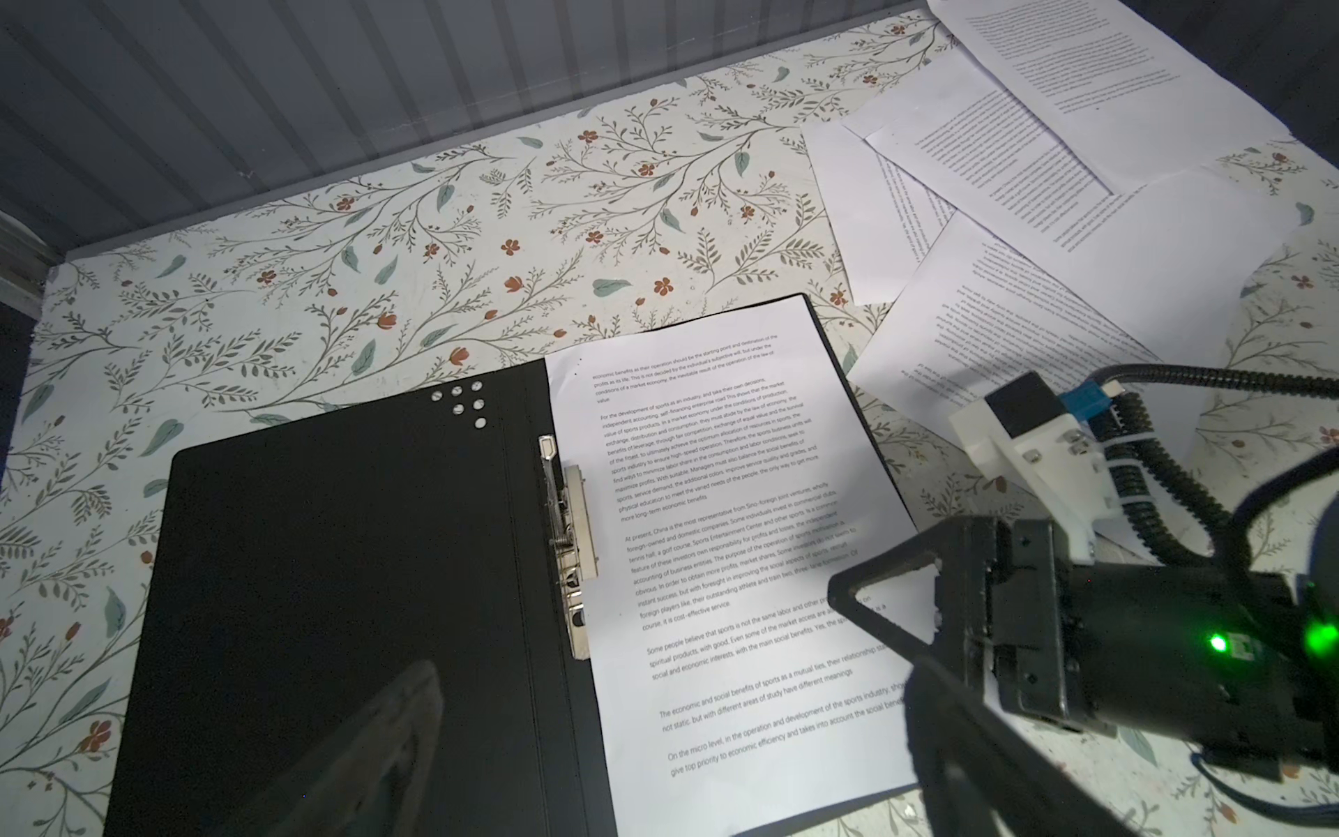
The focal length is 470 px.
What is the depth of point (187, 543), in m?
0.316
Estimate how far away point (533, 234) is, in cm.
42.2
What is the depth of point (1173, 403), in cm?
33.4
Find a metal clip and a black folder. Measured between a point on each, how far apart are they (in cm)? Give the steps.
Metal clip: at (569, 521), depth ≈ 30.9 cm
Black folder: at (346, 503), depth ≈ 32.3 cm
Difference in the image plane ≈ 15.7 cm
Depth difference = 32.3 - 30.9 = 1.4 cm
Total distance = sqrt(difference in the image plane^2 + depth difference^2) = sqrt(15.7^2 + 1.4^2) = 15.8 cm
